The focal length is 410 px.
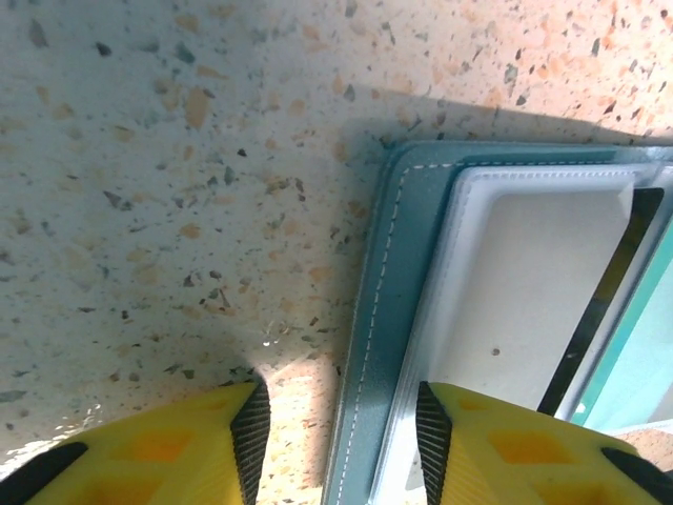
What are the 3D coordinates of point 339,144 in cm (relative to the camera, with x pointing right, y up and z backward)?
(0.0, 1.9, -7.1)

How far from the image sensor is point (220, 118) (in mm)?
62

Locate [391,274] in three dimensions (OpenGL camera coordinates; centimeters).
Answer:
(1.0, -0.4, -7.7)

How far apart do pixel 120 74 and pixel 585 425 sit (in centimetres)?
15.9

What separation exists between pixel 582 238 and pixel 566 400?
0.06 m

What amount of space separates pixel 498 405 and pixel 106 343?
0.07m

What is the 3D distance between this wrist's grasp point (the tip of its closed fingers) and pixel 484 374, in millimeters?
36

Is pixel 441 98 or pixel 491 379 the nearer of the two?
pixel 441 98

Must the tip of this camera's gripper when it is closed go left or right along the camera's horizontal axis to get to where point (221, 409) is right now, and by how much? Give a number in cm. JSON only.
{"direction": "left", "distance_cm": 2.2}

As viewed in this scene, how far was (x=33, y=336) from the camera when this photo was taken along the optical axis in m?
0.07

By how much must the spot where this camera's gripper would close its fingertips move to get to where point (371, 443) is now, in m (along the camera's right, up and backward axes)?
(0.007, -0.013, -0.007)

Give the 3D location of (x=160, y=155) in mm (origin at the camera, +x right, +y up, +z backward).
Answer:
(-27, 15, -61)

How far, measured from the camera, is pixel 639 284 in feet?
0.35

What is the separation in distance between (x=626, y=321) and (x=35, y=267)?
138mm

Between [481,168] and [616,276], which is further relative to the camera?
[616,276]

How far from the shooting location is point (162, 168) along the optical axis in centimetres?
6.3

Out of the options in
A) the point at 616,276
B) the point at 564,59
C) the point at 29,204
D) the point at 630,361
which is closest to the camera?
the point at 29,204

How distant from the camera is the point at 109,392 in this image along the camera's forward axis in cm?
7.7

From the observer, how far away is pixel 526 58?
77mm

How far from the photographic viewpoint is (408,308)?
0.271 feet

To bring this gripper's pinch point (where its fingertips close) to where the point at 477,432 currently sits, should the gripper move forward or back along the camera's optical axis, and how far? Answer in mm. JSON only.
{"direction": "back", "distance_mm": 27}

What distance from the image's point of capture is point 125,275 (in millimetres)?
68

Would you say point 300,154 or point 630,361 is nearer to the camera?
point 300,154

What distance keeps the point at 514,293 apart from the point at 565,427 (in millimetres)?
30

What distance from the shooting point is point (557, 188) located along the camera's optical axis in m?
0.08

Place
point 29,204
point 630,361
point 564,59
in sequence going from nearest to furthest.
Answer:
point 29,204, point 564,59, point 630,361

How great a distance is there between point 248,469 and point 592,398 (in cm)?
10.9
